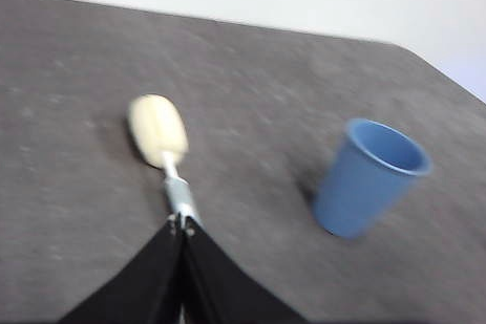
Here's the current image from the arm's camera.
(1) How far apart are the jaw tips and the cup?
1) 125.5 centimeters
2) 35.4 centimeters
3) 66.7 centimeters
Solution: 2
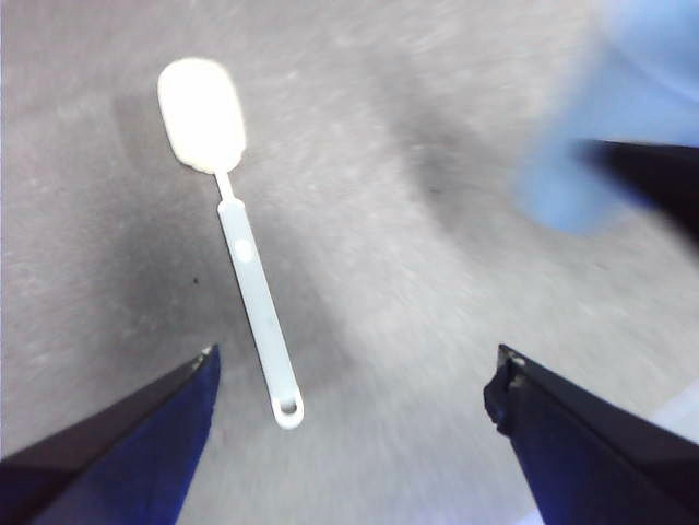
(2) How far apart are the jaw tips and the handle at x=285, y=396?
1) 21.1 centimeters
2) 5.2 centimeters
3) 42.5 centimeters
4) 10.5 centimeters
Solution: 1
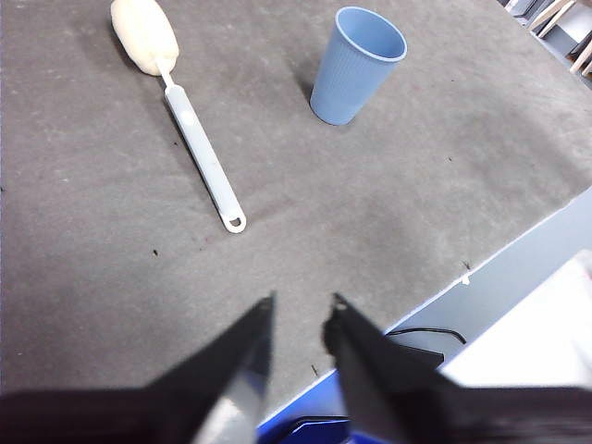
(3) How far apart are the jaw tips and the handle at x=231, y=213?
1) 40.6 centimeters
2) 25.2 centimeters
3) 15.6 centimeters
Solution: 2
